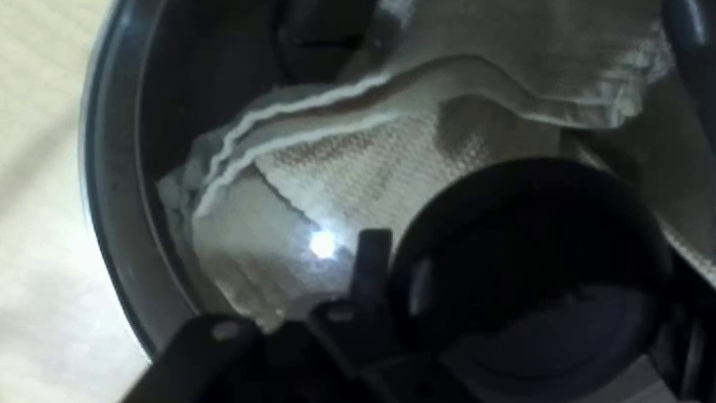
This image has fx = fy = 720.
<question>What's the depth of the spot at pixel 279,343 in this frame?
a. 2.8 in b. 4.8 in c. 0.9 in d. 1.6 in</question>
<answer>b</answer>
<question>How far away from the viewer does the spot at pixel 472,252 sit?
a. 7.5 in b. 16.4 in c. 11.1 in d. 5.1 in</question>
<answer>d</answer>
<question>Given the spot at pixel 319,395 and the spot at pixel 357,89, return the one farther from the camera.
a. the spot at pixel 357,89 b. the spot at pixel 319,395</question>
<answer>a</answer>
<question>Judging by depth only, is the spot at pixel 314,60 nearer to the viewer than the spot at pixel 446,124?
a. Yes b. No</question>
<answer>b</answer>
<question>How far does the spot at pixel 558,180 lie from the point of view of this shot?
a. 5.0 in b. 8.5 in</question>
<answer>a</answer>
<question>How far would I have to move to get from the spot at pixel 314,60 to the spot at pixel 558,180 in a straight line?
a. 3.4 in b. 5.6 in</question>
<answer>b</answer>
